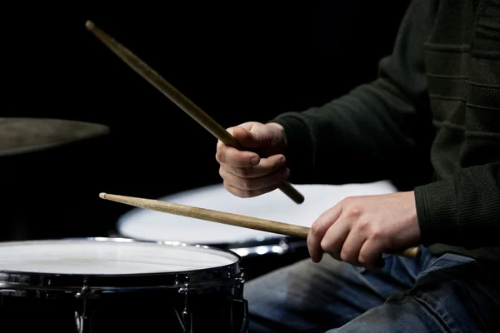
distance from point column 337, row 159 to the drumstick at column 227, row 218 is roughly 0.26 m
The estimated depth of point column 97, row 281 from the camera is 1.09 m.
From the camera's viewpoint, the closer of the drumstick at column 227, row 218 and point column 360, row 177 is the drumstick at column 227, row 218.
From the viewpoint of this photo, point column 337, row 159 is 1.41 m away.
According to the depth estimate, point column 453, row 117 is 1.28 m from the camera.
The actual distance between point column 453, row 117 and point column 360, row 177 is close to 0.20 m.
